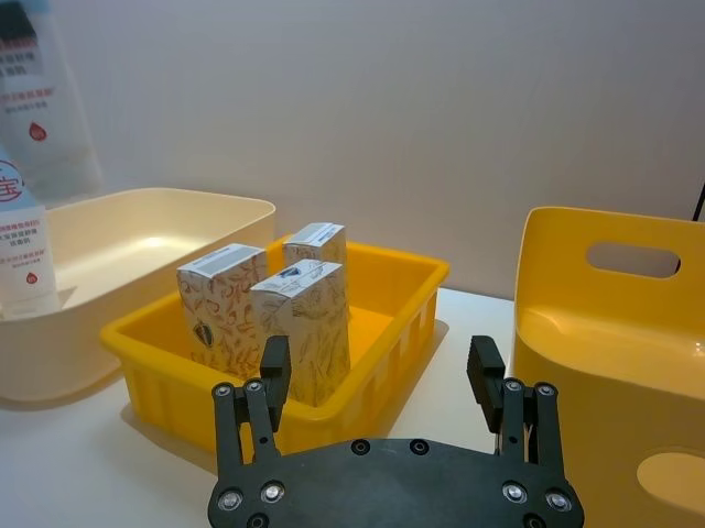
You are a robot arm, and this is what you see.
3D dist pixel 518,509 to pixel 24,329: 32 centimetres
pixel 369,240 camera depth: 54 centimetres
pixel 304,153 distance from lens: 53 centimetres
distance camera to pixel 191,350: 35 centimetres
